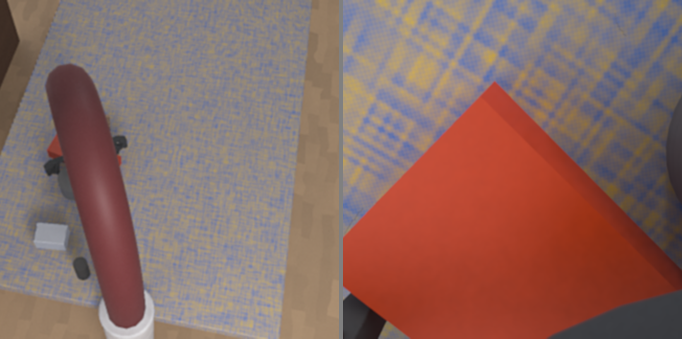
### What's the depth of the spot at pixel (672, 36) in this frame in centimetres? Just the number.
8.7

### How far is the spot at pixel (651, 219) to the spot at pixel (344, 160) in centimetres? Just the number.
7.6

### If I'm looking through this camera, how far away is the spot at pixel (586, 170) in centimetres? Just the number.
9.7

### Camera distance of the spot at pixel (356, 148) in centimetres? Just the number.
9.8

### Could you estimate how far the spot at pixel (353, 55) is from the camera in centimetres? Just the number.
9.2

